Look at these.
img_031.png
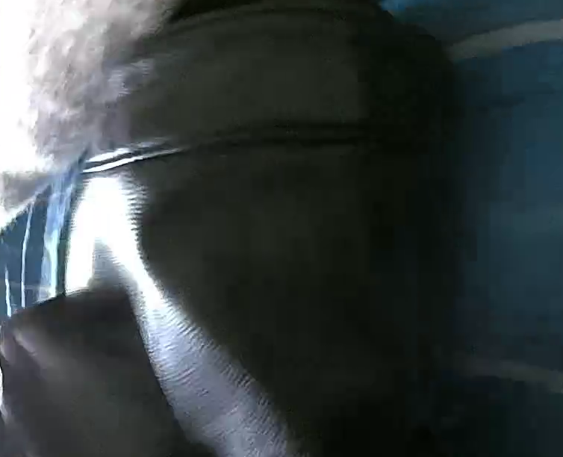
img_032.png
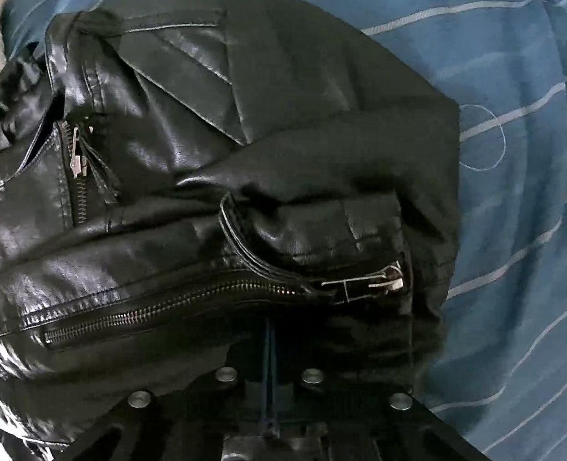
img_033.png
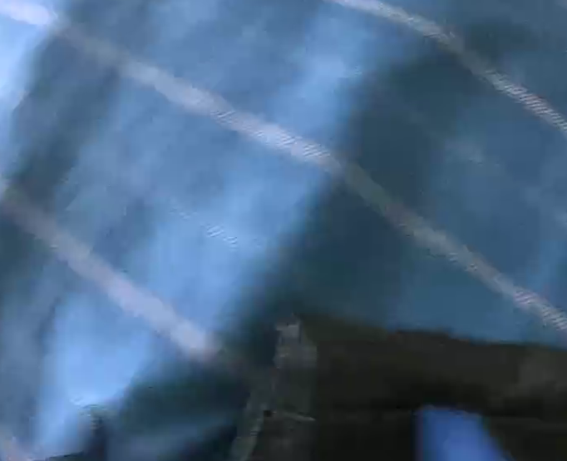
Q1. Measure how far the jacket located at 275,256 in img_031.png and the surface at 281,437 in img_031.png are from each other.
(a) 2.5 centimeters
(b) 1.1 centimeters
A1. a

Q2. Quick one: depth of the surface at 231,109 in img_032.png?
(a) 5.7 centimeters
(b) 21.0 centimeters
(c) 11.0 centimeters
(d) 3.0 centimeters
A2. c

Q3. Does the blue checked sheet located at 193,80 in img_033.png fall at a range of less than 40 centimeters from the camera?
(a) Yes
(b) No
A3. a

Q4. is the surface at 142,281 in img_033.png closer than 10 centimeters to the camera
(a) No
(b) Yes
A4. a

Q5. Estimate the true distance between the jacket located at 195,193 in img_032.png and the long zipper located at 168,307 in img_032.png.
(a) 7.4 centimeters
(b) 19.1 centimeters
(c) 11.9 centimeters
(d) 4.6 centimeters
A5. d

